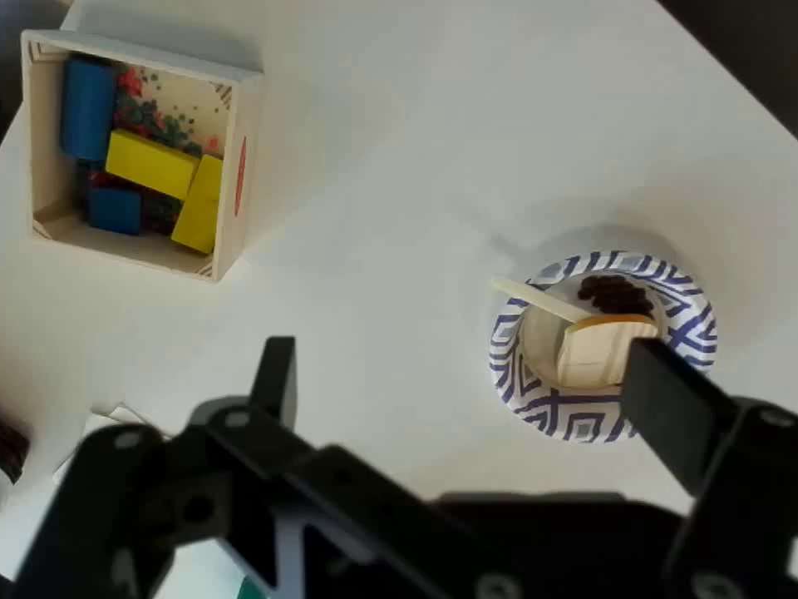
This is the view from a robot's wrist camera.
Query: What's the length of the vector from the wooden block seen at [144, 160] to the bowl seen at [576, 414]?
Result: 14.4 in
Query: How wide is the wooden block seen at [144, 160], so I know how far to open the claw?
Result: 1.2 in
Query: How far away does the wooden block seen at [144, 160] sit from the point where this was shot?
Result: 16.6 in
